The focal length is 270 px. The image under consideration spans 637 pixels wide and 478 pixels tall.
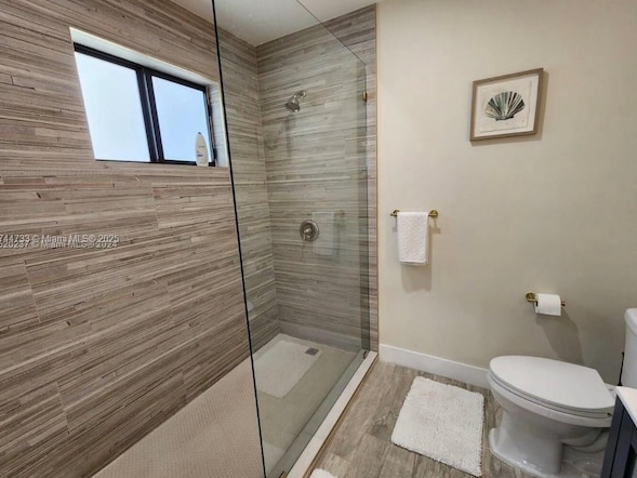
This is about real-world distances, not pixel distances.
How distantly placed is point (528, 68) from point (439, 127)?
18.6 inches

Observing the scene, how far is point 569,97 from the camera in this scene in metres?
1.32

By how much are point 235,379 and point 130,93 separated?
2.00 metres

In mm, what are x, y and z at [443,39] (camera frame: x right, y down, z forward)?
(714, -1128, 1528)

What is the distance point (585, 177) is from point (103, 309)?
8.27ft

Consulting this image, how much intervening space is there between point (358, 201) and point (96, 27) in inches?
64.4

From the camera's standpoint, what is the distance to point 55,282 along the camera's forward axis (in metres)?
1.24

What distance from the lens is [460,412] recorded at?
1585 mm

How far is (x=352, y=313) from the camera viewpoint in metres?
2.04

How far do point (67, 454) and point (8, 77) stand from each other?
164 centimetres

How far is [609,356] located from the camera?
1420 millimetres

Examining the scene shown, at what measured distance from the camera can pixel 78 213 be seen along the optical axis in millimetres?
1295

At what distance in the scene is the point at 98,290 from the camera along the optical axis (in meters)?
1.38

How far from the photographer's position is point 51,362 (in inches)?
48.6

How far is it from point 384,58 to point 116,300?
6.82 ft

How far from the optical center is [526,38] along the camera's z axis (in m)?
1.35

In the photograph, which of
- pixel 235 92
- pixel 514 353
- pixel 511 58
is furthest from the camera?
pixel 514 353

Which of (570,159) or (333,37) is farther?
(333,37)

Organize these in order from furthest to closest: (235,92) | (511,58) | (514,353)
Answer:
(514,353), (511,58), (235,92)

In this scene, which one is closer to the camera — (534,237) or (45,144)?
(45,144)

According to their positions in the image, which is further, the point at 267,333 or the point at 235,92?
the point at 267,333

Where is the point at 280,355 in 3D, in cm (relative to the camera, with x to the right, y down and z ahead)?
(-21, 67, 158)

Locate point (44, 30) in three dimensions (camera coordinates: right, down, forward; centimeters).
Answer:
(-113, -86, 116)
